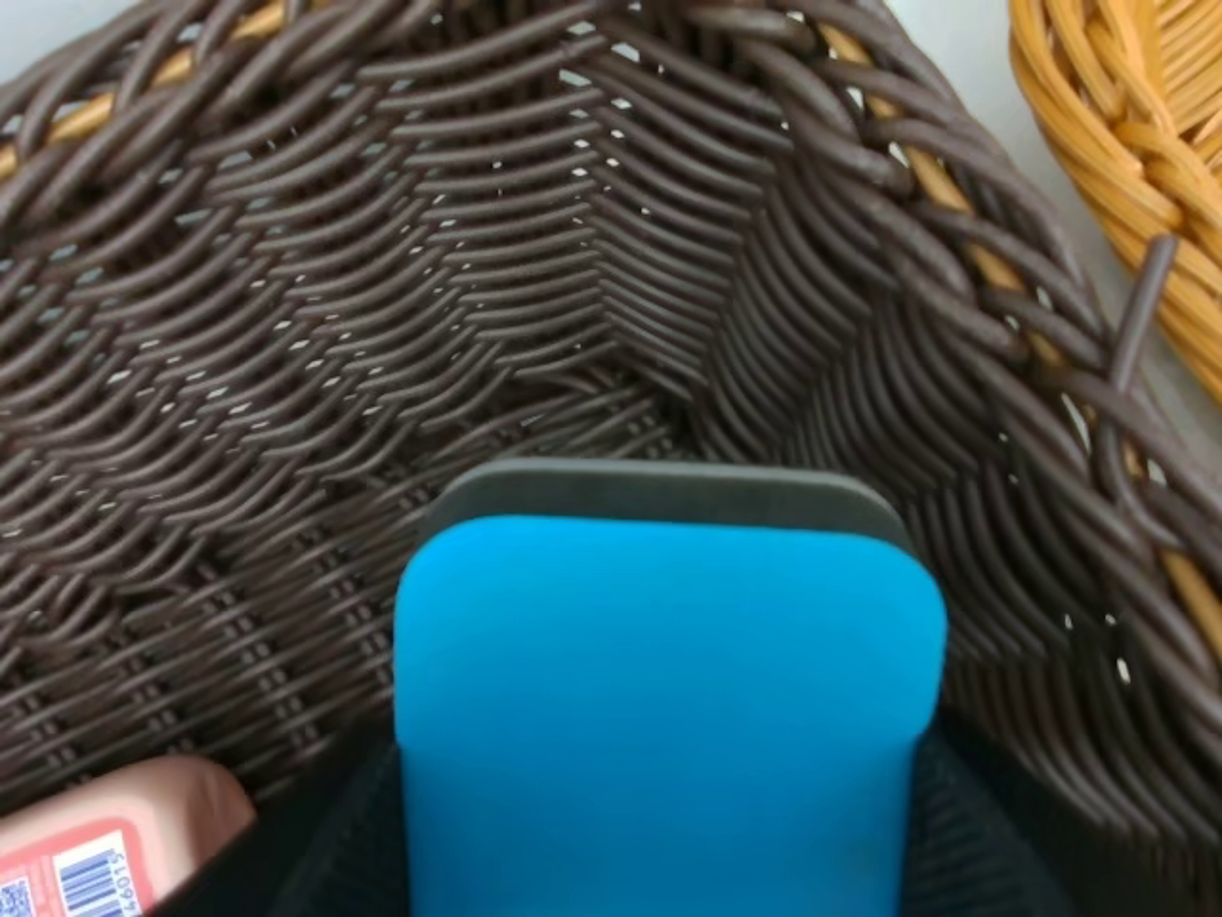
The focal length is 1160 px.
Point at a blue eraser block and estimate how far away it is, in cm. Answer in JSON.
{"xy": [671, 725], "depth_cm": 9.5}
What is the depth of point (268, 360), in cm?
18.6
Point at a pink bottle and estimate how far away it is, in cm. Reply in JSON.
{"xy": [117, 839], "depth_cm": 18.4}
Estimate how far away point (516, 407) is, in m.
0.216
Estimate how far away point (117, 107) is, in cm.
13.7
